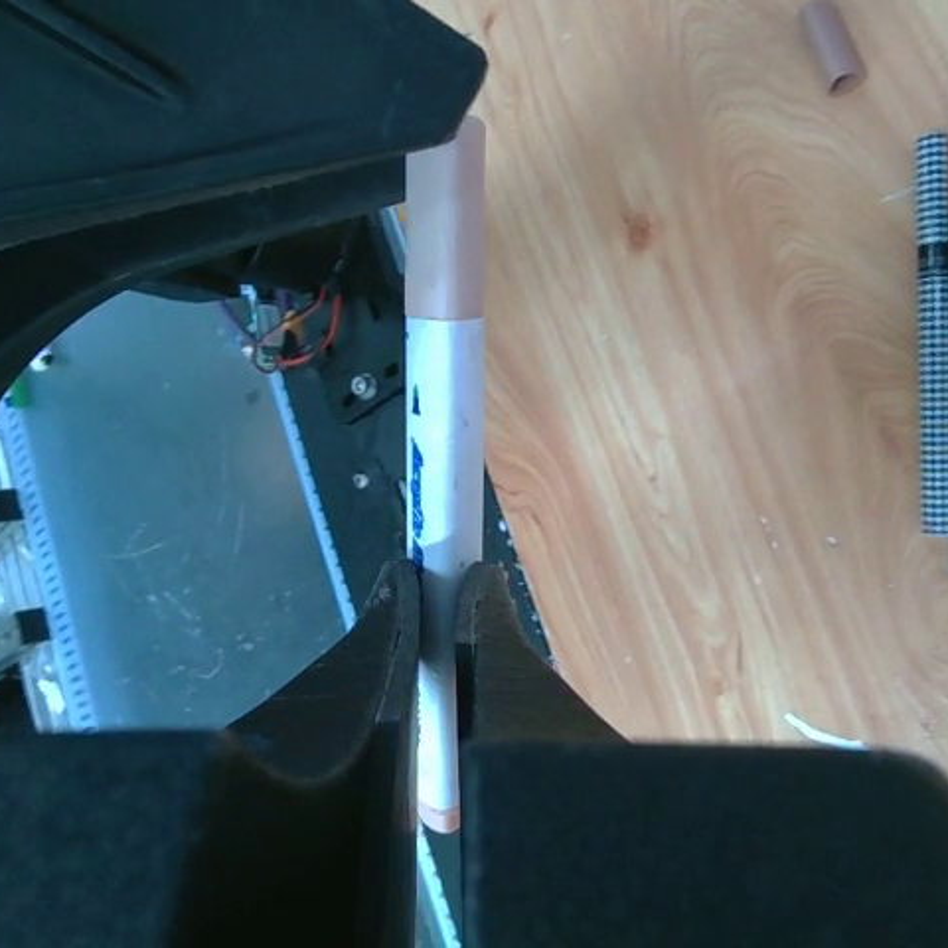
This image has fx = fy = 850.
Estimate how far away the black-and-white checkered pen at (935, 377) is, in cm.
27.3
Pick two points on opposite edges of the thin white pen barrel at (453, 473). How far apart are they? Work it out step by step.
Actual span ≈ 1.2 cm
Endpoints: (410, 473), (483, 474)
Span in the image = √((483 − 410)² + (474 − 473)²) = 73 px
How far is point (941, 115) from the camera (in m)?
0.274
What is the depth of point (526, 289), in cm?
38.4
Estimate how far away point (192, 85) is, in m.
0.100
